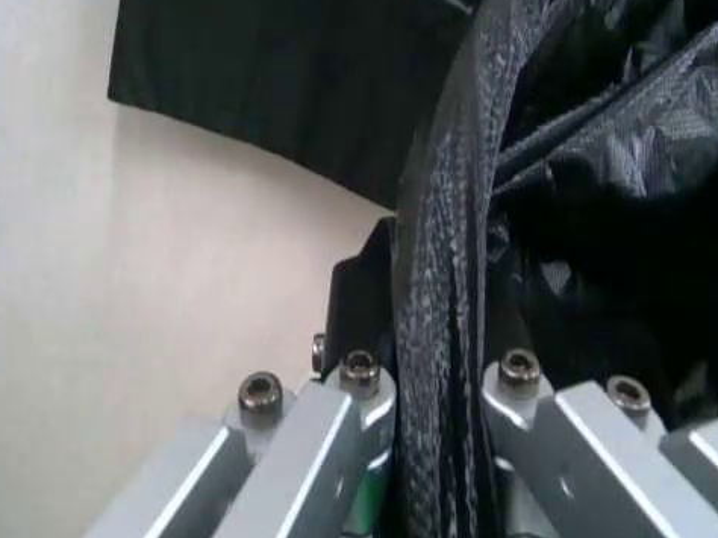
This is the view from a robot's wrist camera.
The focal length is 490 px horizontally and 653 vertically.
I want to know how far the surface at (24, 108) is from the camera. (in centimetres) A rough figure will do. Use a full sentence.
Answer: The surface at (24, 108) lies at roughly 32 centimetres from the camera.
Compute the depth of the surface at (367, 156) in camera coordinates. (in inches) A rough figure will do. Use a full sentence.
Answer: The surface at (367, 156) lies at roughly 14 inches from the camera.
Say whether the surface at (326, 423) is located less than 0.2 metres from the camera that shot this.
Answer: yes
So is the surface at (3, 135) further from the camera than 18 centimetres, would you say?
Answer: yes
